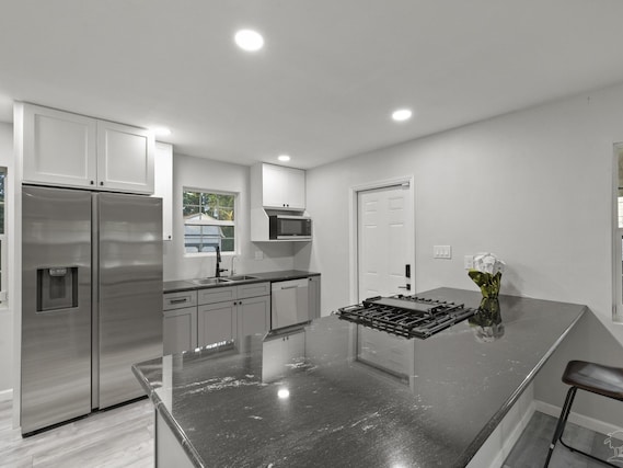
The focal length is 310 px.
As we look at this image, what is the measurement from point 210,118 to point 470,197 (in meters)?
2.40

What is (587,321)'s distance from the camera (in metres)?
2.17

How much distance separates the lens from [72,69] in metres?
1.90

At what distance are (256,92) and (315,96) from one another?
16.9 inches

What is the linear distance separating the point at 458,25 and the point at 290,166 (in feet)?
9.85

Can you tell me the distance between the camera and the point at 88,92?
218 centimetres

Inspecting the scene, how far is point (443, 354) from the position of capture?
129 centimetres

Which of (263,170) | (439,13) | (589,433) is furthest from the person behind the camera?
(263,170)

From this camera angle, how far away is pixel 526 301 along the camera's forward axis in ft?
7.61

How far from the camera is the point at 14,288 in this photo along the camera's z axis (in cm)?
224

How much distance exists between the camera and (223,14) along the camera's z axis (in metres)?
1.45

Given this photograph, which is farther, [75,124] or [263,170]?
[263,170]

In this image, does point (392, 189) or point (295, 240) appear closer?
point (392, 189)

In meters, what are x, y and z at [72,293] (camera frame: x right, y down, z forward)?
(-1.85, 0.46, 2.43)

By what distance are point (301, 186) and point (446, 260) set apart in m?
2.31

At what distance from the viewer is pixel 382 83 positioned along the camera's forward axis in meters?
2.10

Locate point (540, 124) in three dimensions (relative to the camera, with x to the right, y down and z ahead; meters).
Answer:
(1.79, -0.86, 2.40)

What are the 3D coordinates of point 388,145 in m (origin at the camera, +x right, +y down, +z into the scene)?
(0.86, -0.99, 3.45)

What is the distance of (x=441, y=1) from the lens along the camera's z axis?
1.37 m

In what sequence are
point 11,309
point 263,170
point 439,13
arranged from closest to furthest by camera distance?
point 439,13, point 11,309, point 263,170

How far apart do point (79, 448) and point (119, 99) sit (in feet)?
8.00

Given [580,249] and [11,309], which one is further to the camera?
[11,309]

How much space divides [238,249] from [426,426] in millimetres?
3761
